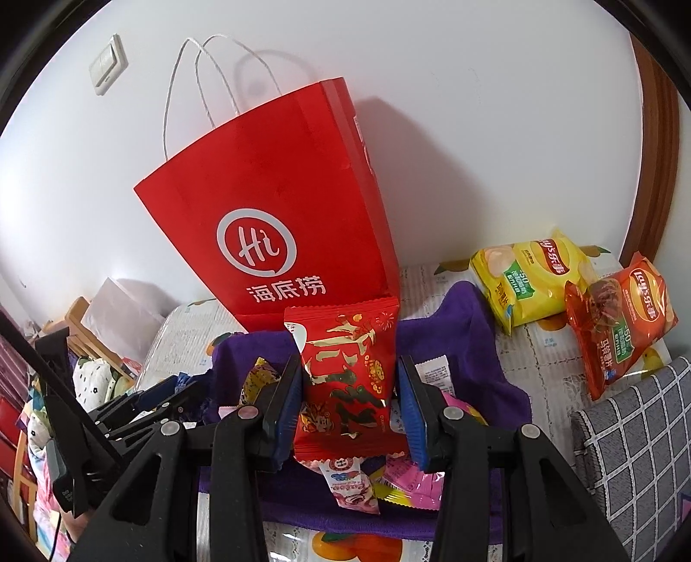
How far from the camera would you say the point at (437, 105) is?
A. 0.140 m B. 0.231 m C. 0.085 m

B.

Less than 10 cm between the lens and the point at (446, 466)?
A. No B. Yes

B.

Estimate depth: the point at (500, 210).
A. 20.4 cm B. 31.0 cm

B.

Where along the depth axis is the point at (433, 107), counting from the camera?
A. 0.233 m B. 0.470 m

A.

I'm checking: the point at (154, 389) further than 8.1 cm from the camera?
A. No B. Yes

B.

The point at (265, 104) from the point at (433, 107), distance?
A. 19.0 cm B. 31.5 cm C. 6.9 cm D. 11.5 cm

A.

